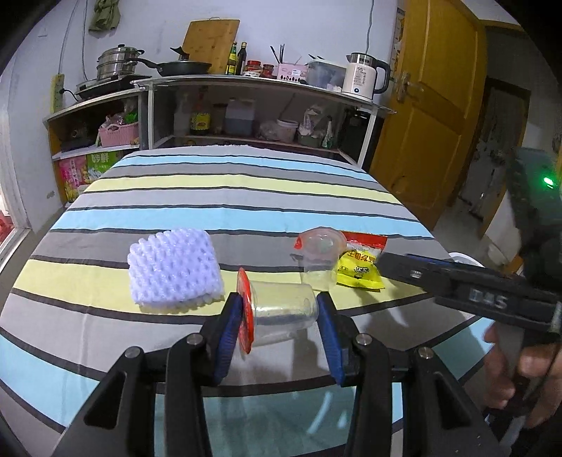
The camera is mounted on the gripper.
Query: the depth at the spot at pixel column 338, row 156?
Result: I'd estimate 121.2 centimeters.
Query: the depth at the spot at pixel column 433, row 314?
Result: I'd estimate 16.8 centimeters.
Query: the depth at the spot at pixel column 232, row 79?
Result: I'd estimate 67.9 centimeters.
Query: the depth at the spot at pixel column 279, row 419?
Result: I'd estimate 9.2 centimeters.
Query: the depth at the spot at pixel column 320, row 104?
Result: I'd estimate 93.3 centimeters.
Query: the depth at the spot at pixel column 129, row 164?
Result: I'd estimate 32.8 centimeters.
